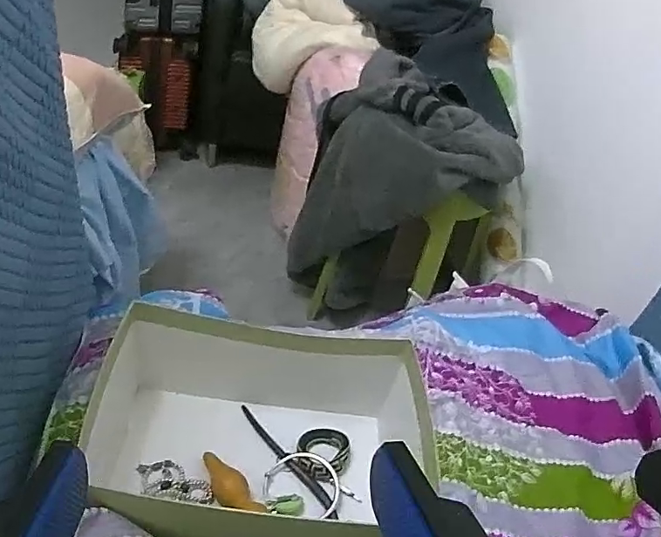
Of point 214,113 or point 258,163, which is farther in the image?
point 258,163

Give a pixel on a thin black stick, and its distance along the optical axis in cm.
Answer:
(265, 437), 46.7 cm

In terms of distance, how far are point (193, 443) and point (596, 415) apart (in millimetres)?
485

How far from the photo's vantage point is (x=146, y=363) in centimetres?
46.2

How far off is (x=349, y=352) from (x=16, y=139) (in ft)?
1.015

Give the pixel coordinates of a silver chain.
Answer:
[170, 479]

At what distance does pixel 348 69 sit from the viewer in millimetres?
1202

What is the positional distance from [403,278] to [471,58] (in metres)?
0.557

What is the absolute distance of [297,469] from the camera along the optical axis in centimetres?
44.6

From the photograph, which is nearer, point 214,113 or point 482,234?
point 482,234

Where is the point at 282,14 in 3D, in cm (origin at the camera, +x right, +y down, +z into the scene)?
(-10.7, -71.6, 139.5)

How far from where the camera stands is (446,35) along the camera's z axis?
3.871 ft

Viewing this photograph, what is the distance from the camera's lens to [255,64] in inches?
57.13

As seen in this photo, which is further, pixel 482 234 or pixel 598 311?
pixel 482 234

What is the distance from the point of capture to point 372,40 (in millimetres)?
1233

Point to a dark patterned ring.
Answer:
(329,447)

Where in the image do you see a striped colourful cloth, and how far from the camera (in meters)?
(545, 412), 0.584 meters

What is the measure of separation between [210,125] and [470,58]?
920 millimetres

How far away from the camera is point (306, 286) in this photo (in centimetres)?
138.4

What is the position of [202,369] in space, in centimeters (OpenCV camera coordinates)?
(-11.3, 9.0, 46.4)

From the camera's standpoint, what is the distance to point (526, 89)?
1.177 m

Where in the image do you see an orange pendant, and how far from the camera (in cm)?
(228, 482), 40.2 cm
